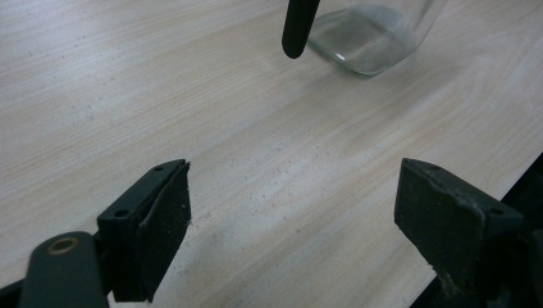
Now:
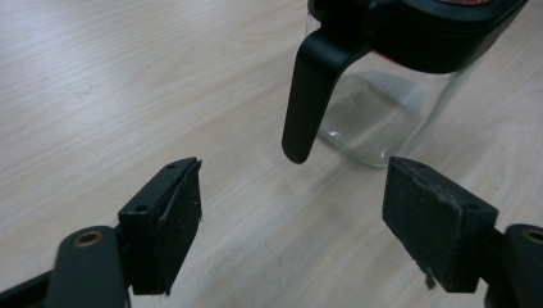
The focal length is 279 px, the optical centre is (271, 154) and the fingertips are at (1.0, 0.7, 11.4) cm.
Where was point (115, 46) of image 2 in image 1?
out of view
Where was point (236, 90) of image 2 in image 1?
[243, 10]
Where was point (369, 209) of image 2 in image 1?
[351, 106]
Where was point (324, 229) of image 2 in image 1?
[312, 116]
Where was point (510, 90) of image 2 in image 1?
[491, 30]
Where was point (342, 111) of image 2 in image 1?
[336, 33]
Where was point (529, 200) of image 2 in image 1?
[487, 111]
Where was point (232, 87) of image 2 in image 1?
[240, 7]
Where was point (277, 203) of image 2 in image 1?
[273, 95]
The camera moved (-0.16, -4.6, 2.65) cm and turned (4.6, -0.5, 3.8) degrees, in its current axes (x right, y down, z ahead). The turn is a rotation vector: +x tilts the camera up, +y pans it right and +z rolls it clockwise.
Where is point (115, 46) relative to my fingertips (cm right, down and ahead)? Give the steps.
Match in image 1: out of view, so can't triangulate
Depth by eye ~ 21.1 cm
Right of the camera = (x - centre x) * depth / focal length = (115 - 271) * 21.1 / 279 = -11.8 cm
Down from the camera = (y - centre y) * depth / focal length = (46 - 154) * 21.1 / 279 = -8.2 cm
From the fingertips = (right, down, depth) - fingertips = (-11.8, -8.2, 21.1) - (1.0, 0.7, 11.4) = (-12.8, -8.9, 9.7) cm
Would the fingertips close on that exact spot? no
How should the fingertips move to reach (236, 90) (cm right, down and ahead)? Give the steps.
Match in image 1: (243, 10)
Lens distortion: small
With the camera's turn undone = (243, 10) rotated by (-4.6, 0.5, -3.8) degrees = (238, 39)
Parallax in y = 39 - 90 = -51 px
Pixels from centre = 39 - 154 = -115 px
Depth = (focal length * move down - pixels from centre * move ahead) / parallax = (279 * (-4.6) - (-115) * 2.65) / (-51) = (-1283.4 - (-304.75)) / (-51) = -978.65 / (-51) = 19.2 cm
Right of the camera = (x - centre x) * depth / focal length = (236 - 271) * 19.2 / 279 = -2.4 cm
Down from the camera = (y - centre y) * depth / focal length = (90 - 154) * 19.2 / 279 = -4.4 cm
From the fingertips = (right, down, depth) - fingertips = (-2.4, -4.4, 19.2) - (1.0, 0.7, 11.4) = (-3.4, -5.1, 7.8) cm
Would the fingertips close on that exact spot? no
